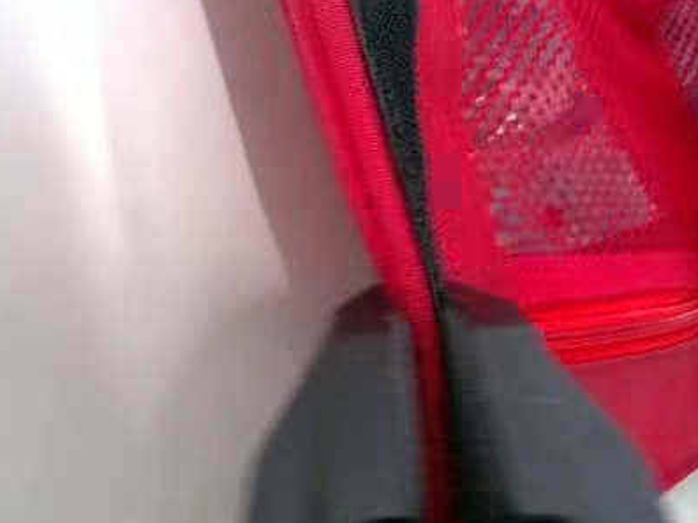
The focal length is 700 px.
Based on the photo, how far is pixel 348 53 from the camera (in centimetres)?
9.9

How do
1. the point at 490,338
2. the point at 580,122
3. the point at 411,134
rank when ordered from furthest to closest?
the point at 580,122
the point at 411,134
the point at 490,338

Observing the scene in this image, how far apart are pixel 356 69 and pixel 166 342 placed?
46 millimetres

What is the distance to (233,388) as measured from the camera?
3.65 inches

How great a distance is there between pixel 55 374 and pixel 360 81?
5.6 cm

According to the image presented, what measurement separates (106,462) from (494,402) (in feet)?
0.152

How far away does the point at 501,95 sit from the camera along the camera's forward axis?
146 mm

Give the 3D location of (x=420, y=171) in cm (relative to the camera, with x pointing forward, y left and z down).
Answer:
(9.8, -1.0, -1.3)

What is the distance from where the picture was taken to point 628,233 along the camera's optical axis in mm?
161

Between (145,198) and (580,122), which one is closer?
(145,198)

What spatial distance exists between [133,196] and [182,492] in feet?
0.130

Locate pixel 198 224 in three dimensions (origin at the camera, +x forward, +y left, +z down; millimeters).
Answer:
(99, 21, -5)

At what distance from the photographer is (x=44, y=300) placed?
3.33 inches

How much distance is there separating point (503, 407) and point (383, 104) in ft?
0.157

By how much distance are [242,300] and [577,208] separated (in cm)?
8.5

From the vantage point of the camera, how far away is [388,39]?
0.330 ft

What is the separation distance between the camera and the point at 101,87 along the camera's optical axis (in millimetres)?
98

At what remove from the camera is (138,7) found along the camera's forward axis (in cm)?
10.4

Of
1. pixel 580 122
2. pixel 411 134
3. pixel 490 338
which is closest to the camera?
pixel 490 338

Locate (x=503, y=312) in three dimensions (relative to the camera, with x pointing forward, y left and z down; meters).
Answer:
(0.082, -0.018, 0.006)

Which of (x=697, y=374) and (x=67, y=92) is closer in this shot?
(x=67, y=92)

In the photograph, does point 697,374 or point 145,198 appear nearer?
point 145,198

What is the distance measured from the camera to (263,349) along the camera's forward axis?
0.322 ft
